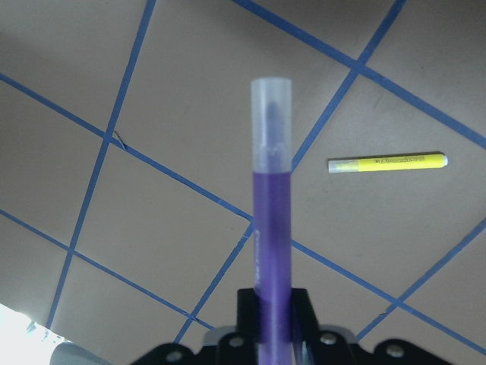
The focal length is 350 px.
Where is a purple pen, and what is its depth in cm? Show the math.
Pixel: (272, 91)
Edges: (254, 221), (290, 221)
Apparent size = 290 - 254 = 36 px
Actual size ≈ 1.4 cm
Distance from the camera = focal length · actual size / apparent size = 350 · 1.4 / 36 = 13.6 cm
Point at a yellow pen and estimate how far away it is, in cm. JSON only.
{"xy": [437, 160], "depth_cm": 40.2}
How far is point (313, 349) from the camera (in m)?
0.11
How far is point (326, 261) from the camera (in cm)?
50.5
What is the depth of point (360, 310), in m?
0.53
